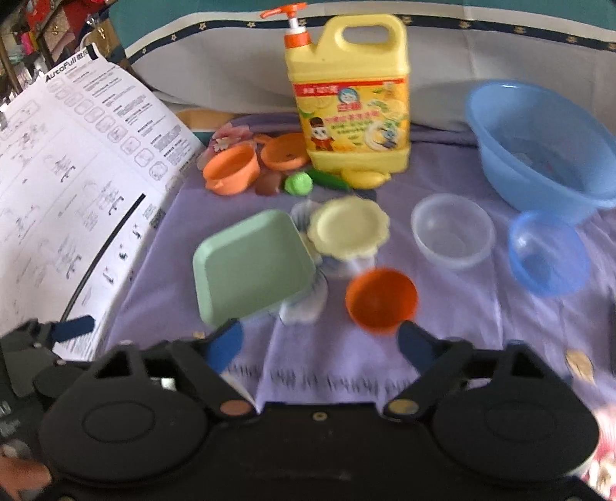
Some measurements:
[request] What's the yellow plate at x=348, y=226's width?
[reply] It measures about 10.2 cm.
